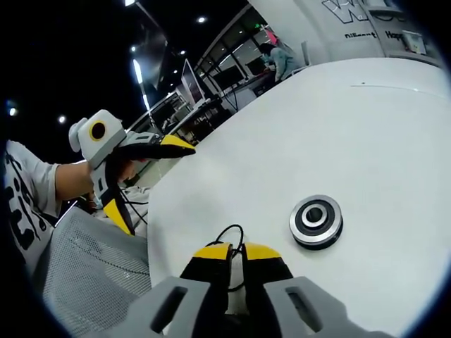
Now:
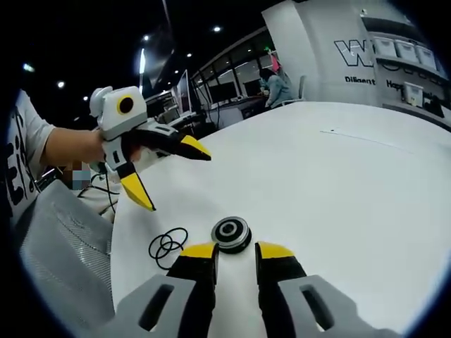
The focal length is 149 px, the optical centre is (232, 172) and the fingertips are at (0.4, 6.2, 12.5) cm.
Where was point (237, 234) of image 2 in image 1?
[327, 224]
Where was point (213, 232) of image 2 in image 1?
[292, 222]
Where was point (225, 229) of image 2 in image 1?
[310, 217]
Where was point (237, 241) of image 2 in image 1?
[330, 233]
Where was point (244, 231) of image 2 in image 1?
[335, 218]
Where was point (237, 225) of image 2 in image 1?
[327, 210]
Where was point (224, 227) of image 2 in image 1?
[307, 213]
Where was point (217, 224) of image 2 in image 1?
[299, 211]
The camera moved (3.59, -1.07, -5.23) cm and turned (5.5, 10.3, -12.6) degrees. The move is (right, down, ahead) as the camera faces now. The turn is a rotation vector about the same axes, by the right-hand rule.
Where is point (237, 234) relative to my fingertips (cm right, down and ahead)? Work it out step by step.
In image 1: (327, 224)
Lens distortion: too large to triangulate
Estimated depth ≈ 14.4 cm
Right of the camera ≈ 0.5 cm
Down from the camera ≈ 6.4 cm
Offset = (right, down, depth) − fingertips = (0.5, 6.4, 14.4) − (0.4, 6.2, 12.5) = (0.1, 0.2, 1.9) cm
Between the fingers? no
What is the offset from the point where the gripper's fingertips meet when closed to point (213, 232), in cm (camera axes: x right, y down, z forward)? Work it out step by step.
In image 1: (292, 222)
Lens distortion: too large to triangulate
Estimated depth ≈ 15.5 cm
Right of the camera ≈ -2.1 cm
Down from the camera ≈ 6.6 cm
Offset = (right, down, depth) − fingertips = (-2.1, 6.6, 15.5) − (0.4, 6.2, 12.5) = (-2.5, 0.4, 3.0) cm
Between the fingers? no
